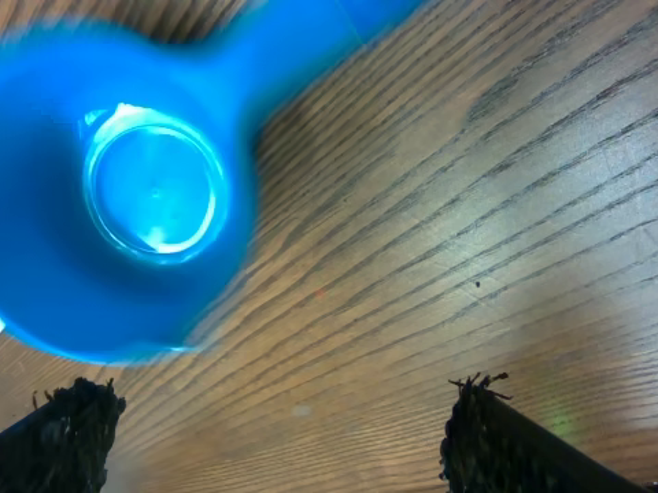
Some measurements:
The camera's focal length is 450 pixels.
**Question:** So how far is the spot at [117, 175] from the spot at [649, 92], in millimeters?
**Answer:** 163 millimetres

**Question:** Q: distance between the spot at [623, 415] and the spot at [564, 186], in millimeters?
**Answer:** 120 millimetres

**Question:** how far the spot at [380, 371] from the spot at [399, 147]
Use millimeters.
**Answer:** 118 millimetres

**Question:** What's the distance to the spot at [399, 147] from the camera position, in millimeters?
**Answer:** 147 millimetres

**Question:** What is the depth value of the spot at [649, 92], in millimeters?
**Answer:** 124 millimetres

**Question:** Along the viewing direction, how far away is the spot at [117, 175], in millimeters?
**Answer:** 153 millimetres

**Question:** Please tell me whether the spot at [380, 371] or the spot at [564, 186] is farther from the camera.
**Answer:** the spot at [380, 371]

